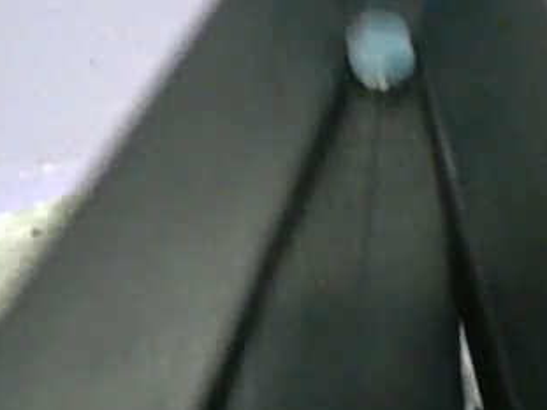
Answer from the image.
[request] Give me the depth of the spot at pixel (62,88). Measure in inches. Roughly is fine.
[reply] The camera is 12 in from the spot at pixel (62,88).
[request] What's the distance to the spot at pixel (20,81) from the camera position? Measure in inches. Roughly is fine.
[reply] Estimated at 12 in.
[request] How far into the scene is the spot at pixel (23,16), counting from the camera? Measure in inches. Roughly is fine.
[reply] I'd say 11 in.
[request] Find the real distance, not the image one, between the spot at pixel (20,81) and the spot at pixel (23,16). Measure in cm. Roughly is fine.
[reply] About 3 cm.
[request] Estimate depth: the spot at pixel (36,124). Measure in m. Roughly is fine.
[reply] I'd say 0.32 m.
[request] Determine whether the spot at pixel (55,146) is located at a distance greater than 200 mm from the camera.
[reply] yep
